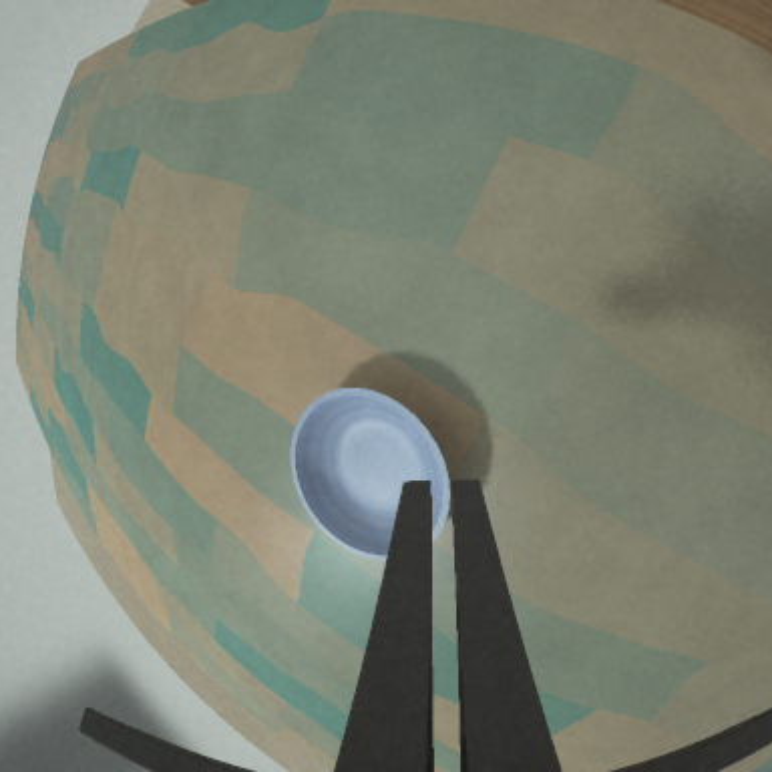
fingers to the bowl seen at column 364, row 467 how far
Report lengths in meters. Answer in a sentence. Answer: The bowl seen at column 364, row 467 is located 0.10 m from the end effector's fingertips.
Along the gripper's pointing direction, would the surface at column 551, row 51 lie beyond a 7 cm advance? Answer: yes
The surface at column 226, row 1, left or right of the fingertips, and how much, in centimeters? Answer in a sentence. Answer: Relative to the jaws, the side-to-side position of the surface at column 226, row 1 is 19 cm to the left.
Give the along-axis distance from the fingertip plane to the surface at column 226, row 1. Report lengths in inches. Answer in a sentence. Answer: The approach-axis offset between the TCP and the surface at column 226, row 1 is 11 in.
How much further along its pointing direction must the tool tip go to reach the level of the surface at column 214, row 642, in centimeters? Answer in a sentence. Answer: Along where the gripper points, the separation between its tips and the surface at column 214, row 642 is 4 cm.
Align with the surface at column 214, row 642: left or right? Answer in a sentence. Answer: In the photo, the surface at column 214, row 642 is found to the left of the gripper.
